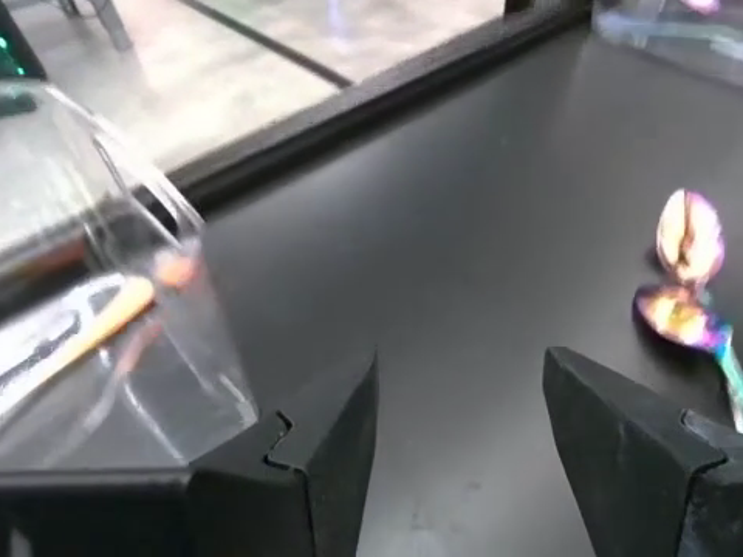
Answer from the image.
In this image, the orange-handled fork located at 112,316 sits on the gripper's left.
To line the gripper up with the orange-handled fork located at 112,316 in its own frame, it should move 0.164 m to the left and 0.046 m down.
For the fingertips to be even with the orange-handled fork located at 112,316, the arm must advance 0.133 m.
